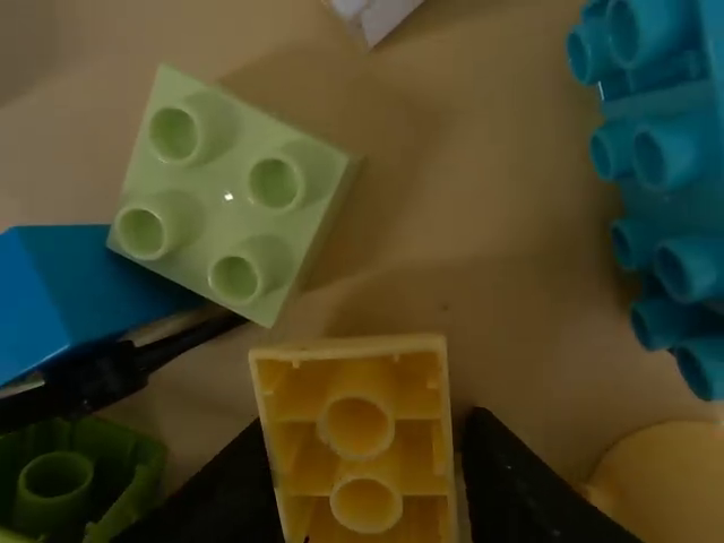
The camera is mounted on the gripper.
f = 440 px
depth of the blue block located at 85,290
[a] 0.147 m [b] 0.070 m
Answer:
[b] 0.070 m
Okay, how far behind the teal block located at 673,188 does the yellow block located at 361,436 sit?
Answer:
0.022 m
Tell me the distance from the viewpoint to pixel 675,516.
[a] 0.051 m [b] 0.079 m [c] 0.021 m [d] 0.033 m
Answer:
[b] 0.079 m
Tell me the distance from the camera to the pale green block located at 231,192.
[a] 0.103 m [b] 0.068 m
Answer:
[b] 0.068 m
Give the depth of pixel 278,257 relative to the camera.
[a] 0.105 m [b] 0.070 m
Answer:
[b] 0.070 m
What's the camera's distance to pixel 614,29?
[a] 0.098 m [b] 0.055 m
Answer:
[b] 0.055 m
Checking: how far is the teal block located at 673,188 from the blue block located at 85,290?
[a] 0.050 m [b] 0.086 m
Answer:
[b] 0.086 m
